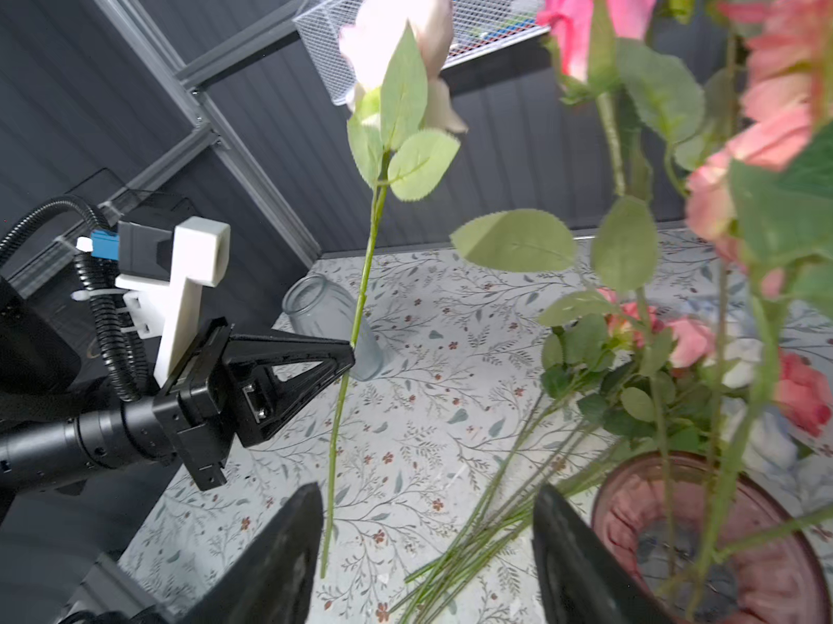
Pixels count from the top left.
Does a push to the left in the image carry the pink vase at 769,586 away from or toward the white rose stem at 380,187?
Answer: toward
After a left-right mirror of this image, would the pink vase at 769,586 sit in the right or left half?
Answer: left
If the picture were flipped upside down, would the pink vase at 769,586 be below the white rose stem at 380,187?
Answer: no
